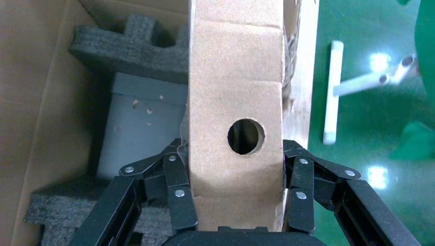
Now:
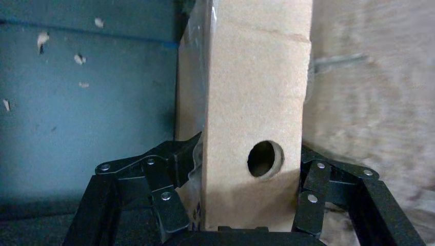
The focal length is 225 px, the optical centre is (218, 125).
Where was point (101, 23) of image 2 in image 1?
[162, 97]
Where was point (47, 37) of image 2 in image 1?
[137, 101]
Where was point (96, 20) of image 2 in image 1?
[160, 96]
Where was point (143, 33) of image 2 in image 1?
[181, 102]
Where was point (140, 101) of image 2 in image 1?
[173, 135]
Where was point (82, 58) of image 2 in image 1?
[150, 111]
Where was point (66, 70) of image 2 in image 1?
[142, 117]
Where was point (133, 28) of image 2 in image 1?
[176, 100]
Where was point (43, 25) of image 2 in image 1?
[137, 96]
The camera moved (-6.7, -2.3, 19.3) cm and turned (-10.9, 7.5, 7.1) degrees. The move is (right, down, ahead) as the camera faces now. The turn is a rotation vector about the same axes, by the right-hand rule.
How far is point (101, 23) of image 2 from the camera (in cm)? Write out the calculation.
Match in image 1: (162, 97)
Lens distortion: small
Without the rotation = (162, 97) rotated by (10.9, -7.5, -7.1) degrees = (120, 60)
Shift in y = 60 - 23 = 37 px
Pixels from centre = 60 - 125 = -65 px
Depth = (focal length × move down - pixels from centre × move ahead) / shift = (225 × (-2.3) - (-65) × 19.3) / 37 = (-517.5 - (-1254.5)) / 37 = 737 / 37 = 19.9 cm
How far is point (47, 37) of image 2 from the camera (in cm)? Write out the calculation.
Match in image 1: (137, 101)
Lens distortion: small
Without the rotation = (137, 101) rotated by (10.9, -7.5, -7.1) degrees = (93, 67)
Shift in x = 93 - 47 = 46 px
Pixels from centre = 93 - 218 = -125 px
Depth = (focal length × move right - pixels from centre × move ahead) / shift = (225 × (-6.7) - (-125) × 19.3) / 46 = (-1507.5 - (-2412.5)) / 46 = 905 / 46 = 19.7 cm
